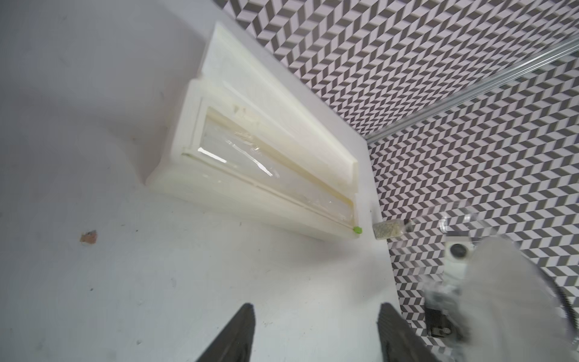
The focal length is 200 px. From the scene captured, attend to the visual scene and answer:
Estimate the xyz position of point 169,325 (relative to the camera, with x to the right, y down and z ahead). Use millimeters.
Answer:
(-129, 134, 206)

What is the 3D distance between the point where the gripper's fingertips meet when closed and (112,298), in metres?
0.187

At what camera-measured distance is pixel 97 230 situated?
0.182m

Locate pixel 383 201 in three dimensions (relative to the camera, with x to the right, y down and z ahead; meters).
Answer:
(0.370, 0.063, 0.852)

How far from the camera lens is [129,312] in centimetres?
18.5

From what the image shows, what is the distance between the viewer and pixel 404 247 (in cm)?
75.0

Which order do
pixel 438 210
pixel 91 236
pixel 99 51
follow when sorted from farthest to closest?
1. pixel 438 210
2. pixel 99 51
3. pixel 91 236

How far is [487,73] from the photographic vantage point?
0.661 meters

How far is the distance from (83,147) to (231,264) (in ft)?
0.647

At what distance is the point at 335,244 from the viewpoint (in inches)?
19.92

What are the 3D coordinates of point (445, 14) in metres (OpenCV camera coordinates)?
(0.352, -0.375, 0.475)

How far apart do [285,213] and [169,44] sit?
28.0cm

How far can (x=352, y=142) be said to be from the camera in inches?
32.22

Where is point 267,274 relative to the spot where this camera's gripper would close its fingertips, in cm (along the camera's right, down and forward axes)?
(-4.6, 8.4, 22.9)

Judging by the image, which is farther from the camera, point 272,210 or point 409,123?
point 409,123

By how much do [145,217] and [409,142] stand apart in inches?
35.50

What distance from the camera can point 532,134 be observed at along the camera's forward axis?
60.1 centimetres

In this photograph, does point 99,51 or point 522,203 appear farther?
point 522,203

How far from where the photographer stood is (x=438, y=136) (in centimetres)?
76.9

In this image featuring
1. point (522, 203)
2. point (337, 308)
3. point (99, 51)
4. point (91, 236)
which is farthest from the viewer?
point (522, 203)

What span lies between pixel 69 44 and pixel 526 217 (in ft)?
3.252

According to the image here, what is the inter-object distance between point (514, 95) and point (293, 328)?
90.7 centimetres

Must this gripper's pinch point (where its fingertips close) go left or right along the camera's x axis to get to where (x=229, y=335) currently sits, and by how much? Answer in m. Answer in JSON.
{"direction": "left", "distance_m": 0.023}

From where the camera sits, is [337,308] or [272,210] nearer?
[272,210]

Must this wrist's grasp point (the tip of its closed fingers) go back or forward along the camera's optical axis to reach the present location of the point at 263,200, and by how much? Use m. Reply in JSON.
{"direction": "forward", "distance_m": 0.157}

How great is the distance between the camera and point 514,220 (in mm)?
594

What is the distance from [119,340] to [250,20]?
21.02 inches
